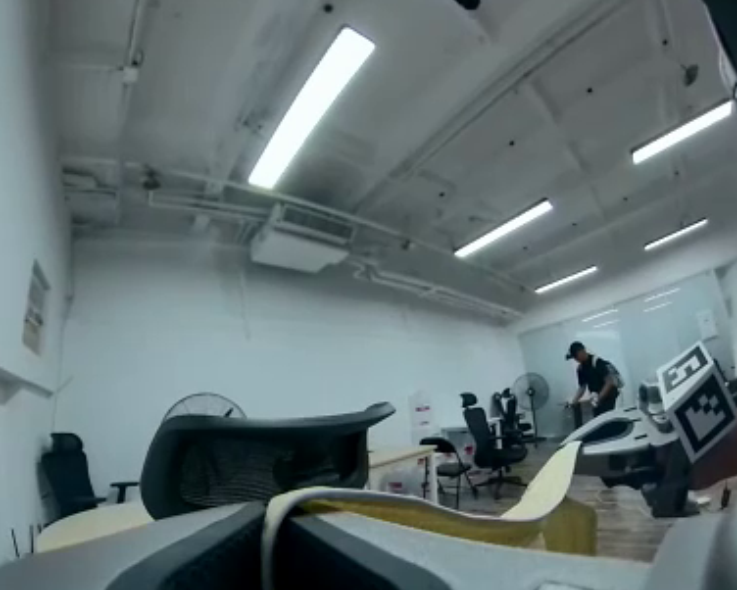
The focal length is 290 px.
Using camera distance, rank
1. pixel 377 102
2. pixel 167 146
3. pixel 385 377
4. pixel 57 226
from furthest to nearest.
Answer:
pixel 385 377 → pixel 377 102 → pixel 167 146 → pixel 57 226

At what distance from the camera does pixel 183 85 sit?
1.632 meters

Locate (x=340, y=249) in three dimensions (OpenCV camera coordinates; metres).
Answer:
(-0.299, -0.499, 3.321)

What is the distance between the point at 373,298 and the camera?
14.590ft

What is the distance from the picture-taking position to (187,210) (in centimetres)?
246.7

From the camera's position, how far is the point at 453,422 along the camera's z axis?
4740 mm

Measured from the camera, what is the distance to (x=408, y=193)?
3.964 m

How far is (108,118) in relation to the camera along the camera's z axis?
1.400 meters

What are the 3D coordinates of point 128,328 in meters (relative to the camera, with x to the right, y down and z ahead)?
(-2.099, 0.227, 2.053)

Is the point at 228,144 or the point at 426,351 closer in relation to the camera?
the point at 228,144

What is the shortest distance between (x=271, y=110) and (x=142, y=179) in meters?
1.147

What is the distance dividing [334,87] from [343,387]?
2963 mm

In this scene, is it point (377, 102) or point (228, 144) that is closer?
point (228, 144)

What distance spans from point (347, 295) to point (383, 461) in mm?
2345

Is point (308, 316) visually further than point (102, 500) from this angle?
Yes

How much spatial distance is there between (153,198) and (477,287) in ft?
18.698

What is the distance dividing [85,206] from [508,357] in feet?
26.863

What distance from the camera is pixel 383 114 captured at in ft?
8.626

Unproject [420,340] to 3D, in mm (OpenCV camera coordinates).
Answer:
(840, 701, 4856)

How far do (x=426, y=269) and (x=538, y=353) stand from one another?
3582mm

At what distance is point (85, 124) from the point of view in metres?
1.331

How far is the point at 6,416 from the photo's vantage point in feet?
2.405

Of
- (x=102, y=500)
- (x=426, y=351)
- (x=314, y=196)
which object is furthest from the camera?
(x=426, y=351)
